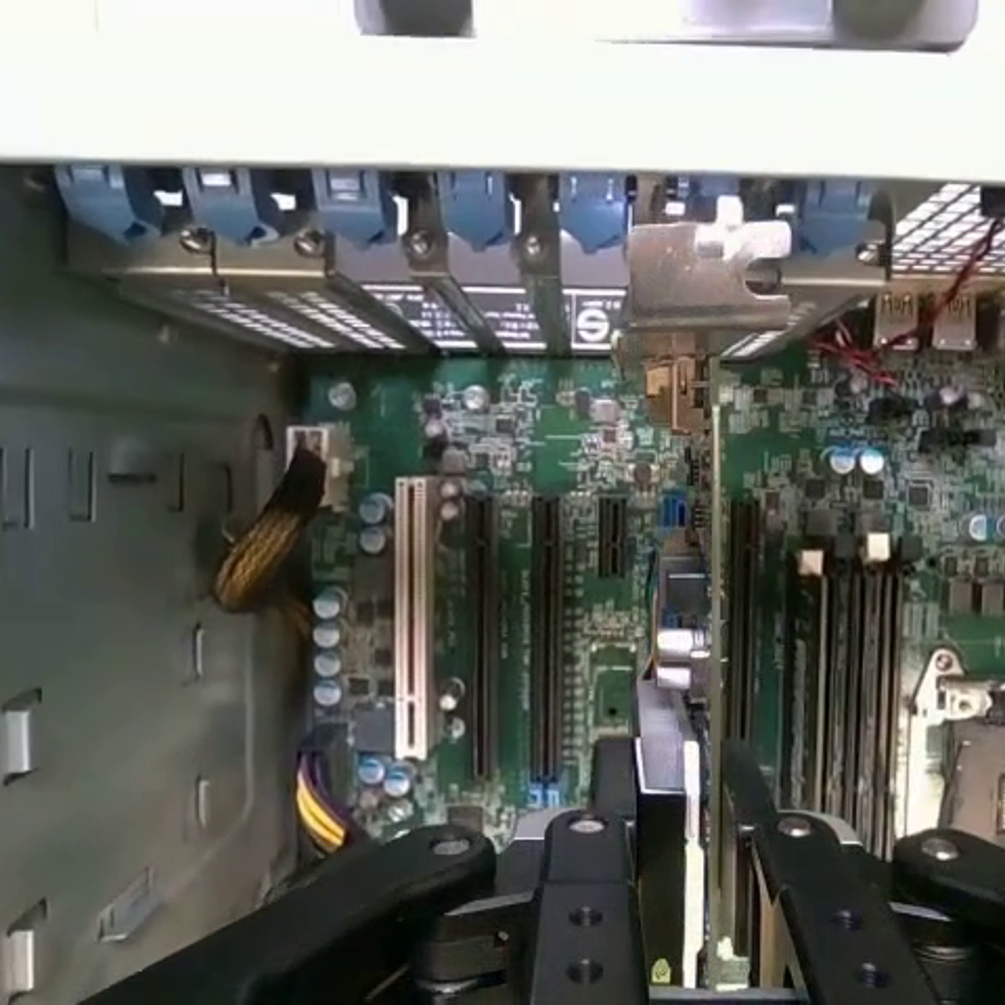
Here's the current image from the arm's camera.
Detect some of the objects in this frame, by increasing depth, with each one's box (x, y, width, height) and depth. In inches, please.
1. blue plastic clip: [54, 165, 109, 80], 5.3 in
2. blue plastic clip: [182, 168, 103, 79], 5.3 in
3. blue plastic clip: [438, 172, 75, 79], 5.3 in
4. blue plastic clip: [312, 170, 86, 77], 5.4 in
5. blue plastic clip: [796, 180, 75, 78], 5.4 in
6. blue plastic clip: [559, 174, 69, 79], 5.4 in
7. red wire: [812, 218, 191, 167], 9.6 in
8. white PCI slot: [394, 477, 42, 283], 9.7 in
9. black expansion slot: [530, 496, 35, 287], 9.9 in
10. black expansion slot: [465, 496, 40, 283], 9.9 in
11. black expansion slot: [597, 496, 33, 82], 10.0 in
12. black memory slot: [727, 498, 33, 241], 10.1 in
13. black expansion slot: [798, 555, 106, 301], 10.3 in

